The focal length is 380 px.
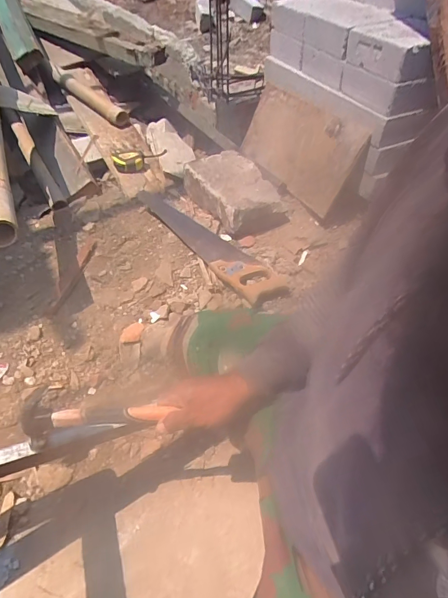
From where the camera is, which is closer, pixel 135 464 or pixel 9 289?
pixel 135 464

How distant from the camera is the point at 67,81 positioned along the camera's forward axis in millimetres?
1638

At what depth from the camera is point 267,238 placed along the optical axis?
1.128m

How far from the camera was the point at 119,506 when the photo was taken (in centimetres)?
80.7

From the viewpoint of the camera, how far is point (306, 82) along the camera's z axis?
3.972 feet

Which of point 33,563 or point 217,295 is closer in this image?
point 33,563

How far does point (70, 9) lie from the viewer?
1783 mm

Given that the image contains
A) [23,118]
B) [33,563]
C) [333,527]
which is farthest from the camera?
[23,118]

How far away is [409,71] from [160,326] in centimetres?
84.9

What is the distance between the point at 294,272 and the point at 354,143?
0.395 m

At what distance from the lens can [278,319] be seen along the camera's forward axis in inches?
24.37

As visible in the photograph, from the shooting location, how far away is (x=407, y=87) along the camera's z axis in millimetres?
938

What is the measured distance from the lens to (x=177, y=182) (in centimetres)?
136.2

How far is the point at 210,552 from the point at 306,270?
719mm

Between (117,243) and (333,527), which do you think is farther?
(117,243)

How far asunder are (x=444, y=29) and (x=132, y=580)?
129.4 centimetres

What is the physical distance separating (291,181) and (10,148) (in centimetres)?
110.4

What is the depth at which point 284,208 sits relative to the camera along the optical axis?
1.160 metres

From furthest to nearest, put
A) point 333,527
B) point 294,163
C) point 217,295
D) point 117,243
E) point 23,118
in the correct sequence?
1. point 23,118
2. point 294,163
3. point 117,243
4. point 217,295
5. point 333,527

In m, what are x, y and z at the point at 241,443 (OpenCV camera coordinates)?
(0.041, 0.329, 0.864)

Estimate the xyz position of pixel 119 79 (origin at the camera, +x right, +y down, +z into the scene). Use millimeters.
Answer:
(-476, -1002, 1765)

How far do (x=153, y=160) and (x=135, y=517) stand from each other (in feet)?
3.812

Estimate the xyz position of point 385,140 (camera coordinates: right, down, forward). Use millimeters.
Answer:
(426, -419, 1010)
